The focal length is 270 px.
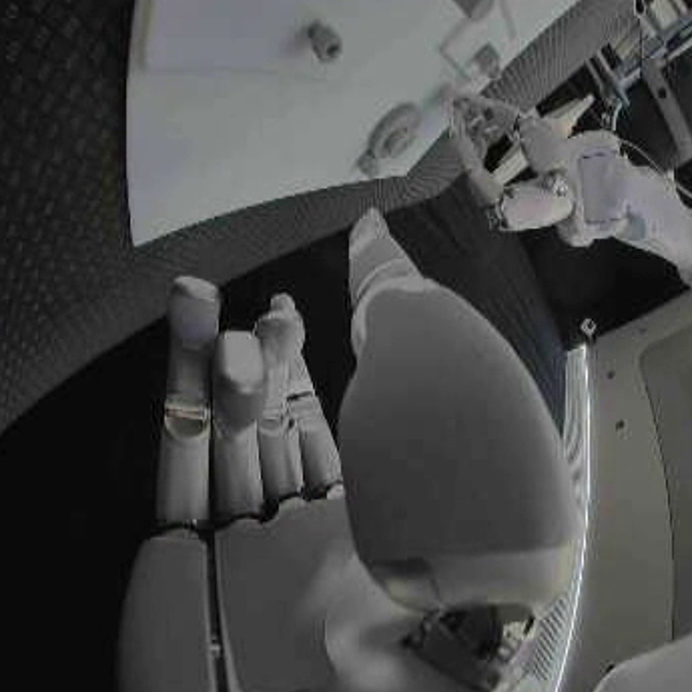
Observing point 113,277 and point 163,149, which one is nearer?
point 163,149

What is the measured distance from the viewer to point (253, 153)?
0.531 feet

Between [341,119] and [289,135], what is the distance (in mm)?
49

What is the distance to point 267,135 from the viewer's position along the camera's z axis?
15.4 centimetres

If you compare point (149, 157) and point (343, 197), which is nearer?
point (149, 157)

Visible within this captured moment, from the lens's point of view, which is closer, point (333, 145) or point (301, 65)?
point (301, 65)

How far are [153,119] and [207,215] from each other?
10.2 cm

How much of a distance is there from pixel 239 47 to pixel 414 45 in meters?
0.132

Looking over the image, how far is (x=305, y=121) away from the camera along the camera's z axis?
165mm

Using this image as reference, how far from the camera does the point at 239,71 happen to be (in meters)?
0.096

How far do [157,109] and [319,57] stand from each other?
77mm

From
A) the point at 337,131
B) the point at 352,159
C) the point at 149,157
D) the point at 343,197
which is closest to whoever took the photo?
the point at 149,157

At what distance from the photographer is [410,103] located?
22.1cm

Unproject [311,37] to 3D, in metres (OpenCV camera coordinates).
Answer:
(-0.017, -0.117, 0.095)

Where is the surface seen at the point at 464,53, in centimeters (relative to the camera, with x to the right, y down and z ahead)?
(10.8, -21.6, 17.7)

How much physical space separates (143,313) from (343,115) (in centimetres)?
23.8

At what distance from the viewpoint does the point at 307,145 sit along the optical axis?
0.194 meters

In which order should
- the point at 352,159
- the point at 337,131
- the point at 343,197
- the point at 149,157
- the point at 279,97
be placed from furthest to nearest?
the point at 343,197 → the point at 352,159 → the point at 337,131 → the point at 279,97 → the point at 149,157

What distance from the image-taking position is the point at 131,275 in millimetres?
174

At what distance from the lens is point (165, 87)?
0.254 ft

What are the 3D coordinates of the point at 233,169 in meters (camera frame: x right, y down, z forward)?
(-0.078, -0.097, 0.162)

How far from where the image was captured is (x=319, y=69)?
12.5 centimetres

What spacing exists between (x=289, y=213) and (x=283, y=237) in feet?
0.147
